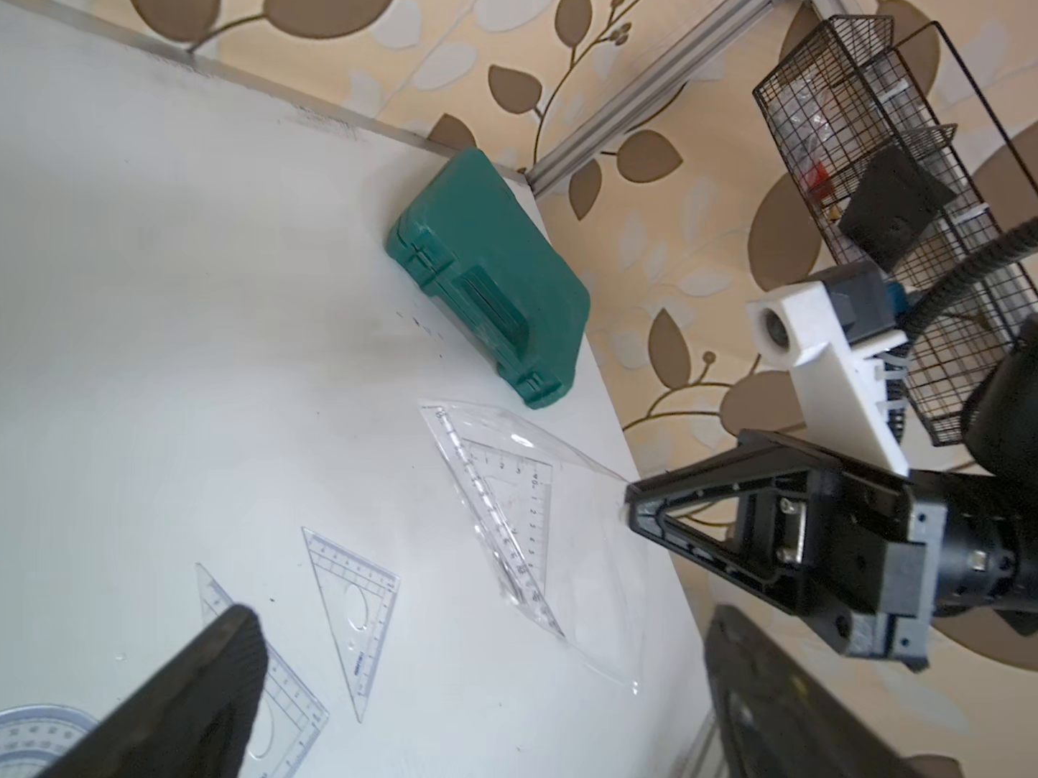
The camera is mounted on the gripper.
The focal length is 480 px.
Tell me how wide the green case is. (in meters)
0.235
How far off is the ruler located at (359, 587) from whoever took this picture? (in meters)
0.330
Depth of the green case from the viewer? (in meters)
0.473
